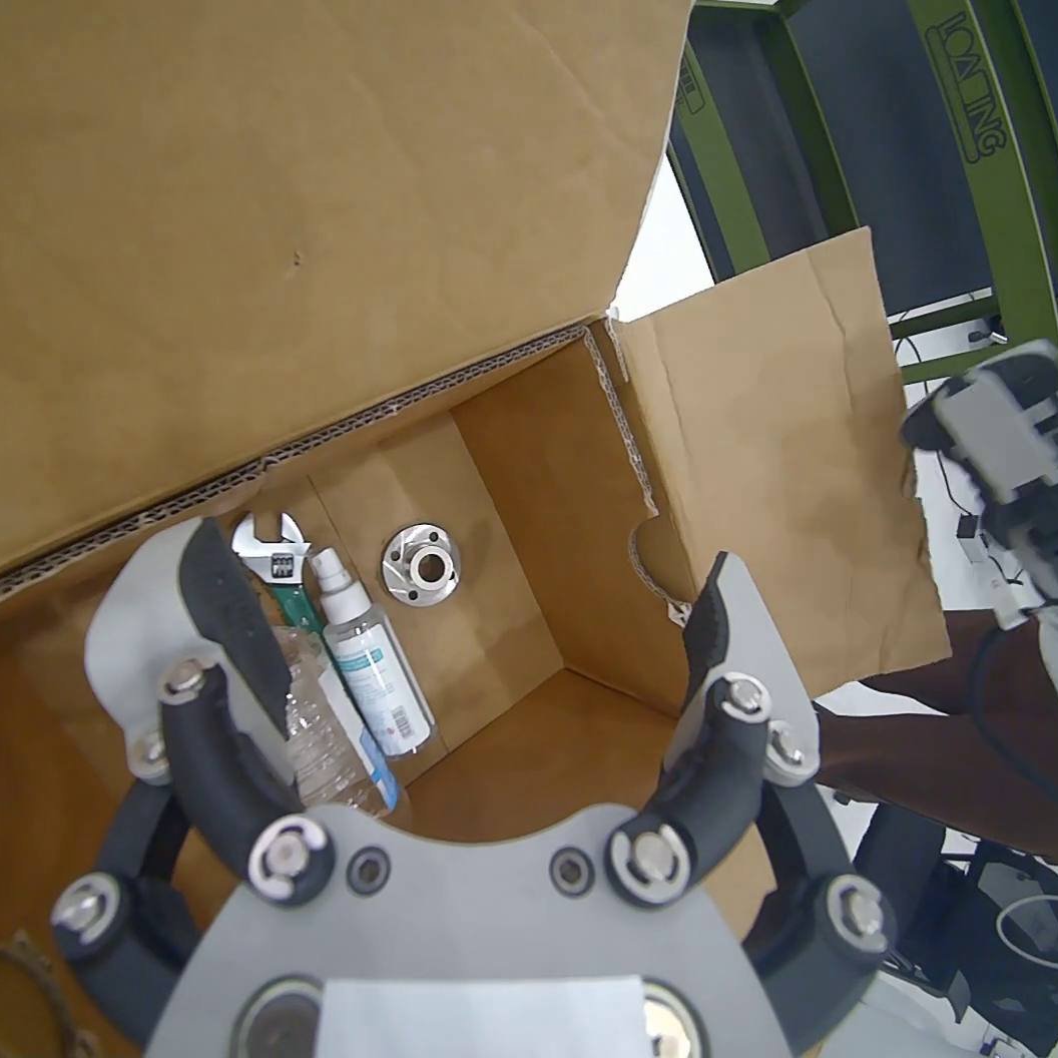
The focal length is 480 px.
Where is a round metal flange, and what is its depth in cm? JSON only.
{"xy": [419, 560], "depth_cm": 31.4}
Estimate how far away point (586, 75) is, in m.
0.118
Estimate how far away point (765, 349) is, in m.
0.207
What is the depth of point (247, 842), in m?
0.062
